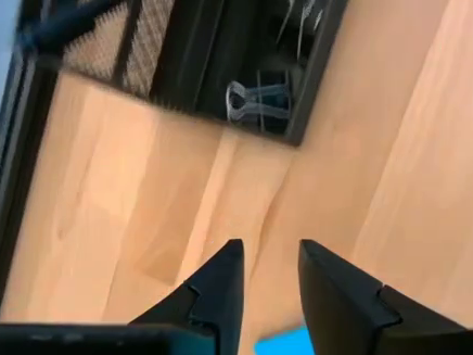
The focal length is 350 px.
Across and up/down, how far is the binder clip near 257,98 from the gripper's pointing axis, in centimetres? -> To line the gripper up with the binder clip near 257,98 in its own frame, it should move 0.3 centimetres right and 4.1 centimetres up.
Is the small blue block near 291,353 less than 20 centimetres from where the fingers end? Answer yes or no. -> Yes.
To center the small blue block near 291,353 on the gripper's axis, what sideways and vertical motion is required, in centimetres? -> The sideways and vertical offset from the gripper's axis to the small blue block near 291,353 is 2.2 centimetres right and 9.3 centimetres down.
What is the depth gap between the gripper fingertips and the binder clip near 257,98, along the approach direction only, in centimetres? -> In the pointing direction, the distance still to close between the jaws and the binder clip near 257,98 is 11.1 centimetres.
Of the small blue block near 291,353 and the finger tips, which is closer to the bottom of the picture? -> The small blue block near 291,353 is nearer the bottom of the picture than the finger tips.
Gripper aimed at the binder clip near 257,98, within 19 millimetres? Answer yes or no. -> No.
